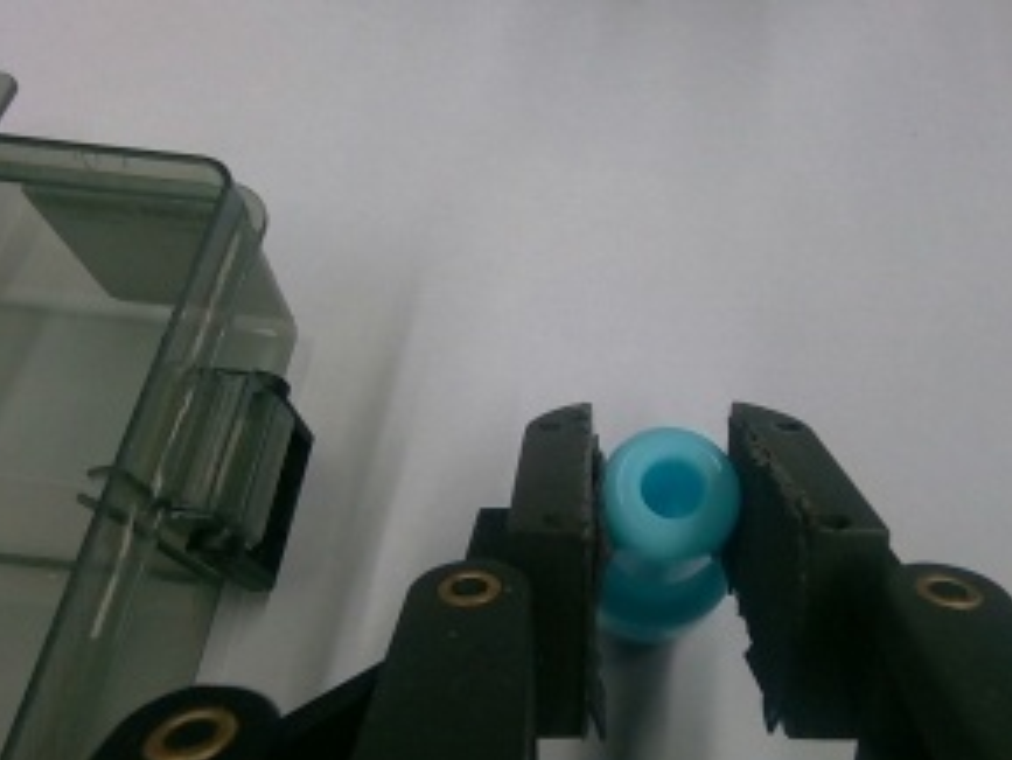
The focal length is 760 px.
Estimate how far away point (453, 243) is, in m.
0.15
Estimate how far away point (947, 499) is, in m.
0.14
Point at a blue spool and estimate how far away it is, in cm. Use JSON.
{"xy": [663, 527], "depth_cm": 8.0}
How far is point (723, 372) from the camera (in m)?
0.15
